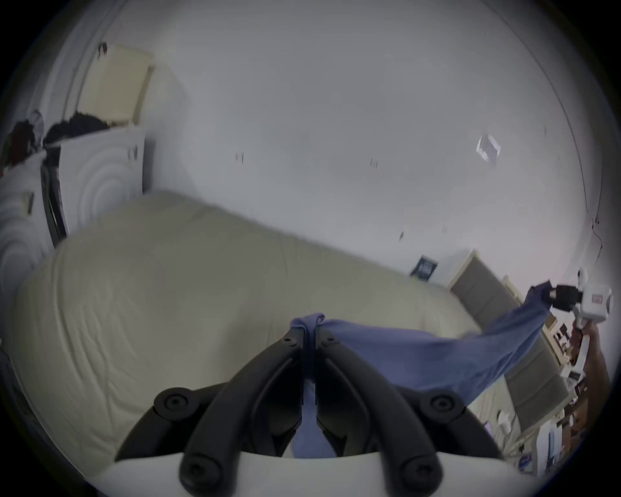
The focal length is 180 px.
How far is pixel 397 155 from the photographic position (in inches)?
30.39

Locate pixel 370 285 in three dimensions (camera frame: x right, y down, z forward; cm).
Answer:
(30.7, 18.6, 90.0)

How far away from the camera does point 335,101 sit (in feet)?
2.241

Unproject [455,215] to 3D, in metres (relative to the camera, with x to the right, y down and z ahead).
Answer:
(0.859, -0.200, 0.863)

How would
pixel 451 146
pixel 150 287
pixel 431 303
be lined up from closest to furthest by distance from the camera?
pixel 150 287
pixel 451 146
pixel 431 303

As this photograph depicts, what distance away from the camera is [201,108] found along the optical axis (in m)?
0.700

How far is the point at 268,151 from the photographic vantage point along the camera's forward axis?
2.678 feet

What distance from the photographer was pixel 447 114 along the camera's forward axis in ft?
2.055

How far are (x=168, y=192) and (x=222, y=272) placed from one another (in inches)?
32.94

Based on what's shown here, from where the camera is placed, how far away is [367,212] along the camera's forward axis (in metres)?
0.914

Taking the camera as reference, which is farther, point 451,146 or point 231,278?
point 451,146

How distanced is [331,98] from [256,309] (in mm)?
946

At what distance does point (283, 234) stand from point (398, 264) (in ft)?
2.295

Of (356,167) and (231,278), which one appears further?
(356,167)

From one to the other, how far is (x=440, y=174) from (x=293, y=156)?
30.99 inches

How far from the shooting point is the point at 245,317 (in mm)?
479

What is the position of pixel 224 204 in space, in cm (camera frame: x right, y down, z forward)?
(-48.7, -25.5, 95.2)

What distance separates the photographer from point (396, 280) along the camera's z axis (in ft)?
3.443

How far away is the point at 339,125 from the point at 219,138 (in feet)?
2.043

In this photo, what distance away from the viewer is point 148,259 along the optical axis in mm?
471

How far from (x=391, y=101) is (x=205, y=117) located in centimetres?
97.7

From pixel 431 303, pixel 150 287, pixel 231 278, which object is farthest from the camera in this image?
pixel 431 303
